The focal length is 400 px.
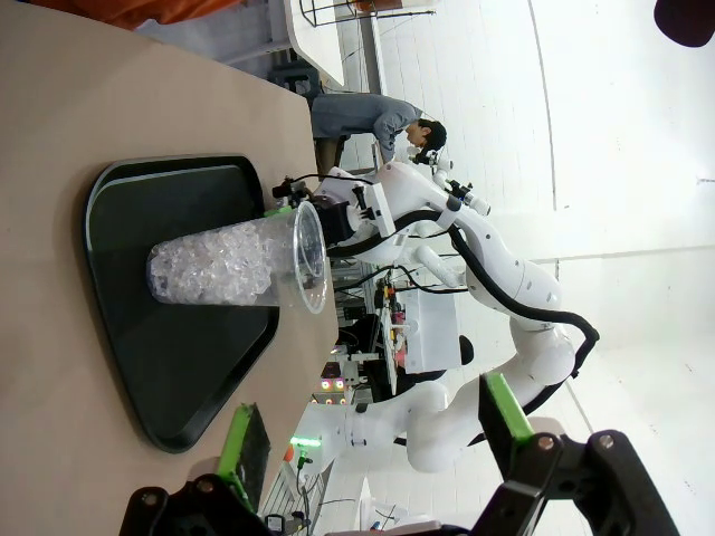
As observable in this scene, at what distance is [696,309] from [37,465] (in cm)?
562.6

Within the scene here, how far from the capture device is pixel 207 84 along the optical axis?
0.419 metres

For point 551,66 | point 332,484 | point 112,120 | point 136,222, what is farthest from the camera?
point 551,66

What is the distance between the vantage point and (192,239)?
0.320 m

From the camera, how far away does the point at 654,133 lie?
3.341 metres

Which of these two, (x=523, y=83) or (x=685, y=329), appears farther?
(x=685, y=329)

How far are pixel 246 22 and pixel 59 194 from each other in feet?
9.688

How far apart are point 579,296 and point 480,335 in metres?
1.237

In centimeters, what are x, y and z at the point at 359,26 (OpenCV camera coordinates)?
(-7.6, -264.7, 344.9)

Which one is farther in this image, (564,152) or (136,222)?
(564,152)

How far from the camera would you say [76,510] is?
0.206 m

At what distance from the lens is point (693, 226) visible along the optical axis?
3553 mm

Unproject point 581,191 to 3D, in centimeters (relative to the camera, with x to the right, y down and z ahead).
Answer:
(225.0, -103.2, 372.9)

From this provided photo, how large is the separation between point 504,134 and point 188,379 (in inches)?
158.36

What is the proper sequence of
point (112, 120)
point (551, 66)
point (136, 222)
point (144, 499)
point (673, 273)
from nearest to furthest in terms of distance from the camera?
point (144, 499)
point (112, 120)
point (136, 222)
point (551, 66)
point (673, 273)

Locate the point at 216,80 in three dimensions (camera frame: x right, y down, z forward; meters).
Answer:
(-0.190, -0.264, 0.438)

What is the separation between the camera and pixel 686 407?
287.0cm

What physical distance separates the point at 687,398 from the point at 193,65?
14.582 feet

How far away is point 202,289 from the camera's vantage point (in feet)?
1.039

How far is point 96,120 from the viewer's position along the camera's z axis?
0.817 feet

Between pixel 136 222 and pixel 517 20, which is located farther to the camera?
pixel 517 20

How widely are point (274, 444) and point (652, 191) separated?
4620mm

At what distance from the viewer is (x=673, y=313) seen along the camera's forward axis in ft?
12.743
